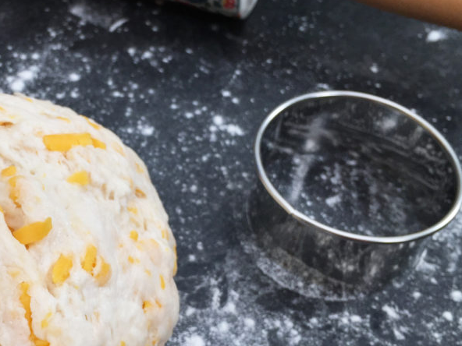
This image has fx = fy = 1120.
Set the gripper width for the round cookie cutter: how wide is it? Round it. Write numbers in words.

Eight centimetres.

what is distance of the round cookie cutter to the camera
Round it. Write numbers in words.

Forty-one centimetres.

